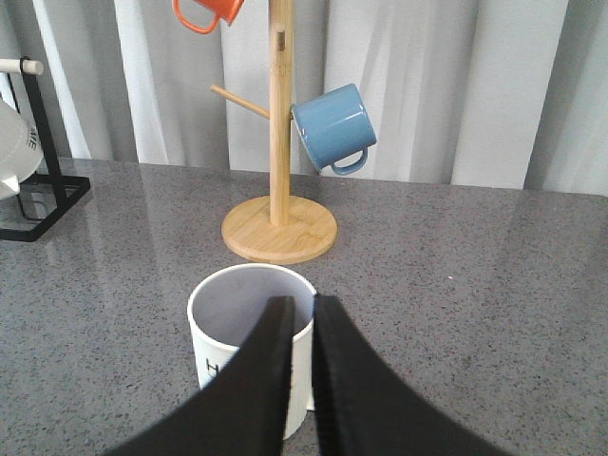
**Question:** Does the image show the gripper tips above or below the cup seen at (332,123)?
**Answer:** below

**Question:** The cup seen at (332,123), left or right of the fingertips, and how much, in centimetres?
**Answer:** 2.5 centimetres right

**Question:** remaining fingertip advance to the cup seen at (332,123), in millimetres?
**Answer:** 358 millimetres

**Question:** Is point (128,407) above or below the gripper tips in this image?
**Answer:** below

